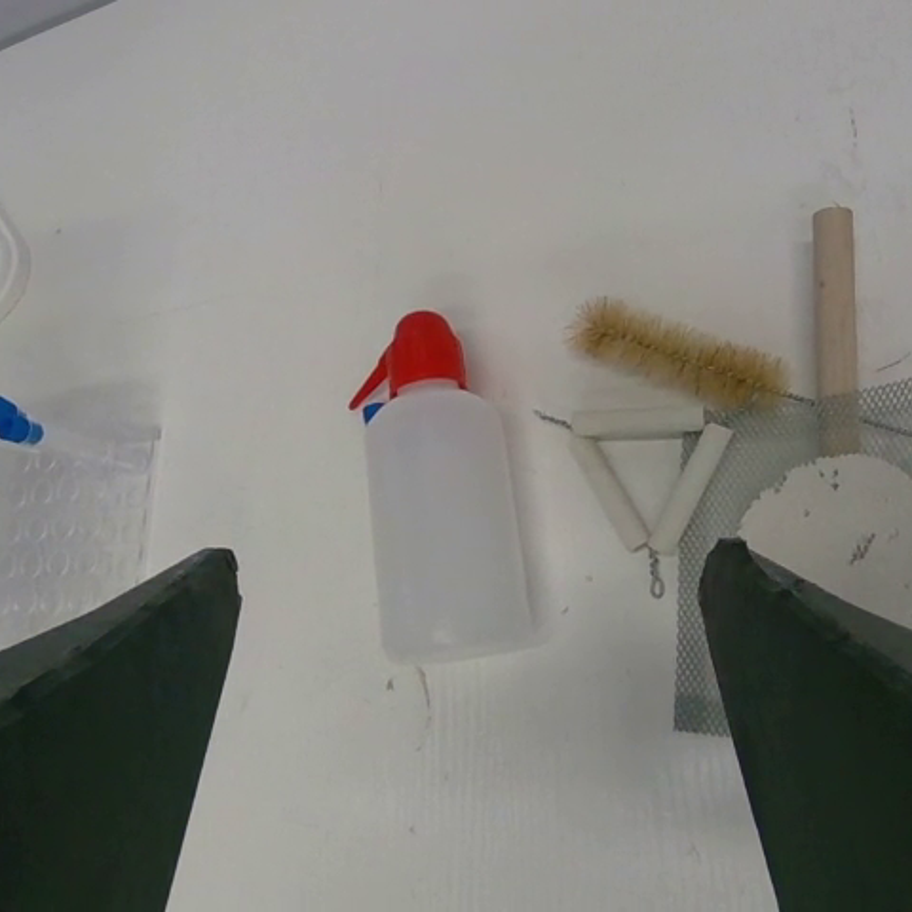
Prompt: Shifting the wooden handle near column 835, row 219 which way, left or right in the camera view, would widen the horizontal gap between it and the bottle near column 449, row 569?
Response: right

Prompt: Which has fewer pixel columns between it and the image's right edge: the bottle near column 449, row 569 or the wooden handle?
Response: the wooden handle

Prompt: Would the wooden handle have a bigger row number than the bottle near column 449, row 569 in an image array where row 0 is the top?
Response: no

